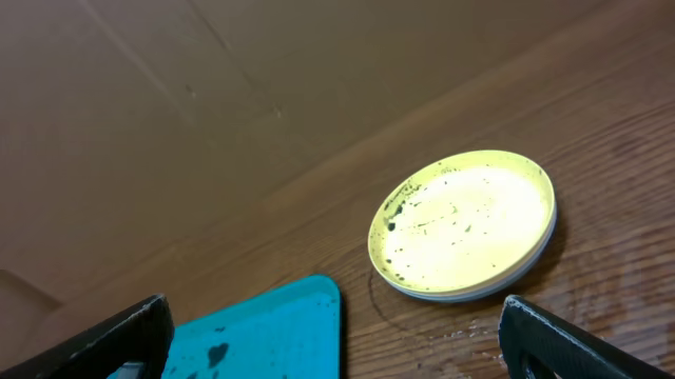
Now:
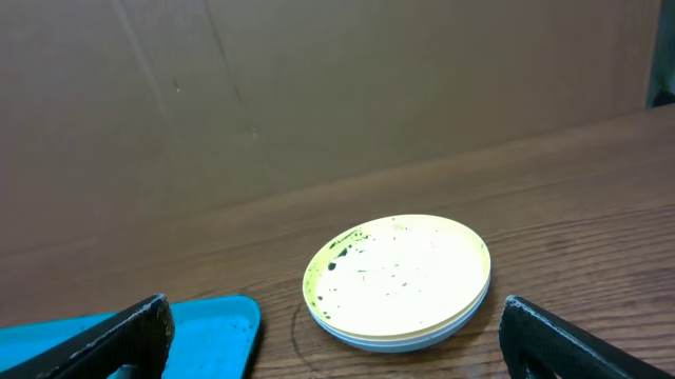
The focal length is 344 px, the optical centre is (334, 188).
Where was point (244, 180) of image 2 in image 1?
[283, 160]
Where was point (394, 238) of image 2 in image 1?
[446, 183]
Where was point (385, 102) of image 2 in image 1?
[399, 39]
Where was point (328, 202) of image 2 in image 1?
[369, 160]
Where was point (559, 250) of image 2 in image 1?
[629, 152]
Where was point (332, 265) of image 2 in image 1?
[392, 226]
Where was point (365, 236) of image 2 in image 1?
[416, 187]
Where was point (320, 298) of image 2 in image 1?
[388, 261]
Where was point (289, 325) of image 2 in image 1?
[367, 293]
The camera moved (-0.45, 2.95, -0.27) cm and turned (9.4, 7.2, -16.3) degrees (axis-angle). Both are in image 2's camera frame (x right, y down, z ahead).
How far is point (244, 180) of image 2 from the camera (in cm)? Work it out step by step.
Match in image 1: (283, 160)
Lens distortion: small
Without the rotation = (283, 160) rotated by (-9.4, -7.2, 16.3) degrees = (241, 196)
Disparity in y = 196 − 180 = 16 px
Pixels from centre = 196 − 188 = 8 px
Depth = (focal length × move down − pixels from centre × move ahead) / disparity = (344 × 2.95 − 8 × (-0.27)) / 16 = (1014.8 − (-2.16)) / 16 = 1016.96 / 16 = 63.6 cm
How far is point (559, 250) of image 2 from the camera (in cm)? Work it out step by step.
Match in image 1: (629, 152)
Lens distortion: small
Without the rotation = (629, 152) rotated by (-9.4, -7.2, 16.3) degrees = (556, 281)
Disparity in y = 281 − 250 = 31 px
Pixels from centre = 281 − 188 = 93 px
Depth = (focal length × move down − pixels from centre × move ahead) / disparity = (344 × 2.95 − 93 × (-0.27)) / 31 = (1014.8 − (-25.11)) / 31 = 1039.91 / 31 = 33.5 cm
